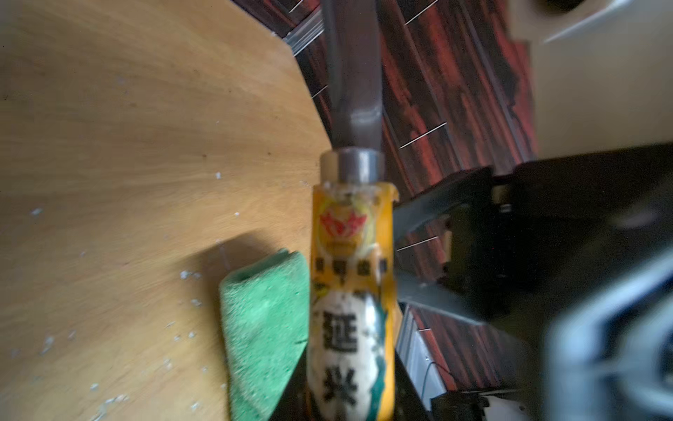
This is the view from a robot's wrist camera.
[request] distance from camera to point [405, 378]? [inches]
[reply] Looks like 3 inches.
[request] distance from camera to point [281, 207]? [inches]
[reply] Looks like 14 inches.
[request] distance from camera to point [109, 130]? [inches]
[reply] Looks like 8 inches.
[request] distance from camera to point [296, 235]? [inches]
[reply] Looks like 14 inches.
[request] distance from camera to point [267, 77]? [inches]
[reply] Looks like 18 inches.
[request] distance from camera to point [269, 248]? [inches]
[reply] Looks like 12 inches.
